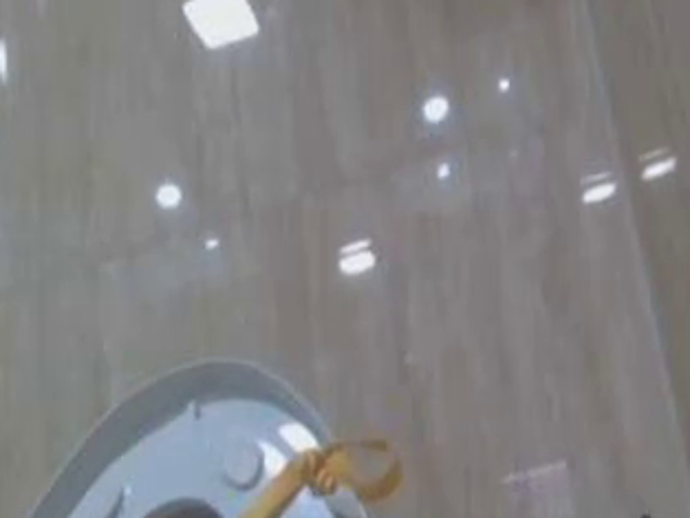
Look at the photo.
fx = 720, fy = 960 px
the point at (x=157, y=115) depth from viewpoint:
107.2 centimetres
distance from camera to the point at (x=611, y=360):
83.8 centimetres
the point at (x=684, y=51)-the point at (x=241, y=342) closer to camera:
the point at (x=684, y=51)
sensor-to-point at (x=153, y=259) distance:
102.7 centimetres
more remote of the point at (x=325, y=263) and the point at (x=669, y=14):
the point at (x=325, y=263)
